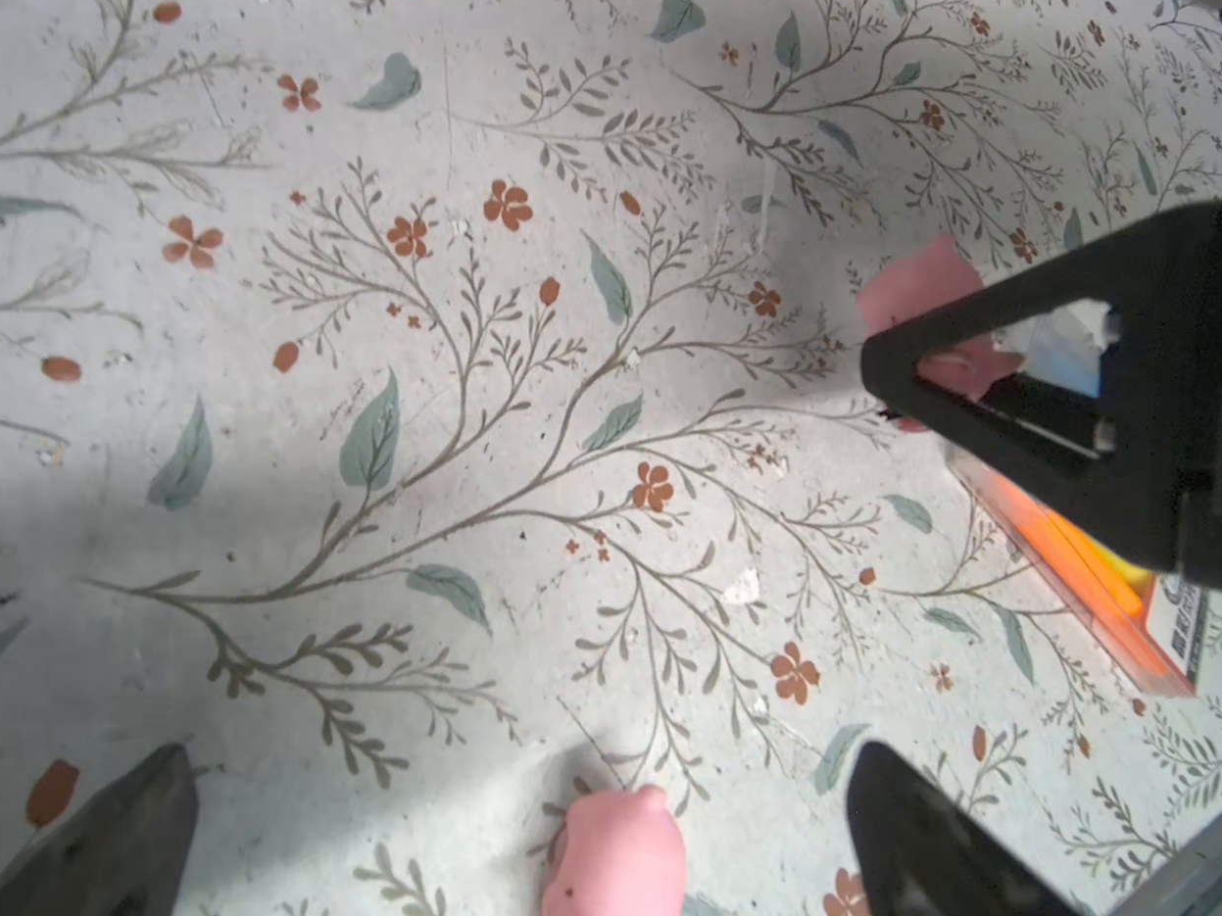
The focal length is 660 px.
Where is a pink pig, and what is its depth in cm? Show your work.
Location: (613, 892)
Opposite edges: (542, 906), (684, 887)
Span in the image = sqrt((684 - 542)^2 + (906 - 887)^2) = 143 px
Physical span: about 3.4 cm
Distance from the camera = focal length * physical span / span in the image = 660 * 3.4 / 143 = 15.7 cm
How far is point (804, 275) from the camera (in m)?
0.26
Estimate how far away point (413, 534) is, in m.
0.18
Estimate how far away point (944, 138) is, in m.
0.32
